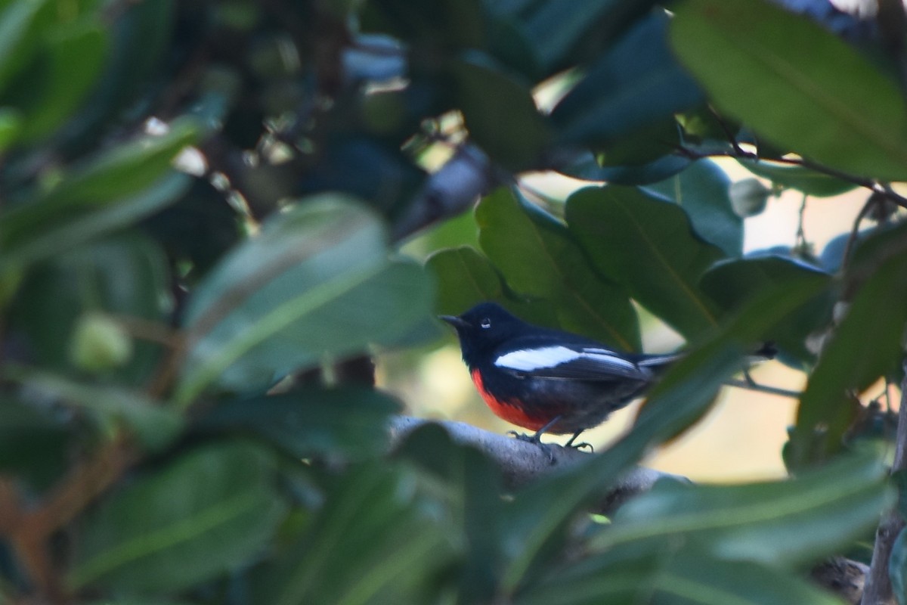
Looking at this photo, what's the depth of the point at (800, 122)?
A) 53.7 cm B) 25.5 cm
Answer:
A
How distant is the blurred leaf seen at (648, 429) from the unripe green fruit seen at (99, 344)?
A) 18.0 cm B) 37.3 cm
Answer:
A
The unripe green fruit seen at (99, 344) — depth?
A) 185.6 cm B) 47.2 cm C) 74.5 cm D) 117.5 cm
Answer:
B
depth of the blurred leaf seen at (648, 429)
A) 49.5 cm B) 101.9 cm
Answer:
A
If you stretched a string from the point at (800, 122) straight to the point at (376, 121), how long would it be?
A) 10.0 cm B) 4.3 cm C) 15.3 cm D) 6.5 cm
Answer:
C
